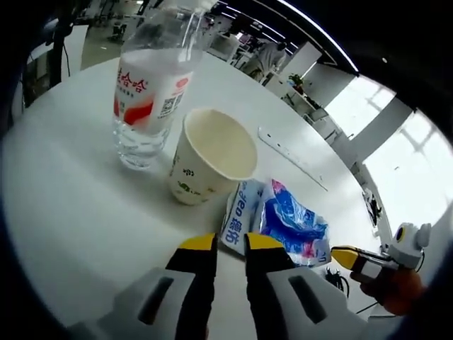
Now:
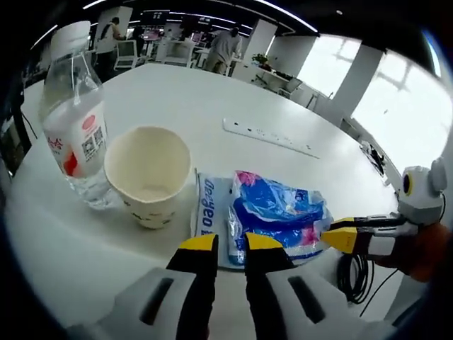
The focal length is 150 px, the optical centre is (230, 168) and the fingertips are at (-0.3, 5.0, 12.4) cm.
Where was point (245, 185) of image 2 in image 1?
[274, 191]
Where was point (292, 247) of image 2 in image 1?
[294, 254]
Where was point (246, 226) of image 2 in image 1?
[267, 224]
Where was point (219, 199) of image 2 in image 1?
[249, 196]
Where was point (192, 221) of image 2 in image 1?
[228, 206]
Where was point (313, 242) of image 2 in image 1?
[309, 257]
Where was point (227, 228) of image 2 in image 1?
[250, 222]
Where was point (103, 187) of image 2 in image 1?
[155, 149]
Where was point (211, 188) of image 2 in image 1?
[245, 185]
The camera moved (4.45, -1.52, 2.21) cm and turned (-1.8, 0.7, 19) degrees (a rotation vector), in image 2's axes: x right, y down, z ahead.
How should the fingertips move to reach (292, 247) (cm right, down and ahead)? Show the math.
In image 1: (294, 254)
Lens distortion: noticeable, but triangulation still works here
With the camera's turn undone = (294, 254) rotated by (1.8, -0.7, -19) degrees = (314, 223)
Disparity in y = 223 - 247 = -24 px
Pixels from centre = 223 - 168 = 55 px
Depth = (focal length * move down - pixels from centre * move ahead) / disparity = (150 * (-1.52) - 55 * 2.21) / (-24) = (-228 - 121.55) / (-24) = -349.55 / (-24) = 14.6 cm
Right of the camera ≈ 7.2 cm
Down from the camera ≈ 9.2 cm
From the fingertips = (right, down, depth) - fingertips = (7.2, 9.2, 14.6) - (-0.3, 5.0, 12.4) = (7.5, 4.2, 2.2) cm
Between the fingers? no
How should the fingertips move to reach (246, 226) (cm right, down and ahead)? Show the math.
In image 1: (267, 224)
Lens distortion: too large to triangulate
Depth ≈ 14.3 cm
Right of the camera ≈ 1.6 cm
Down from the camera ≈ 5.8 cm
From the fingertips = (right, down, depth) - fingertips = (1.6, 5.8, 14.3) - (-0.3, 5.0, 12.4) = (1.9, 0.8, 1.9) cm
Between the fingers? no
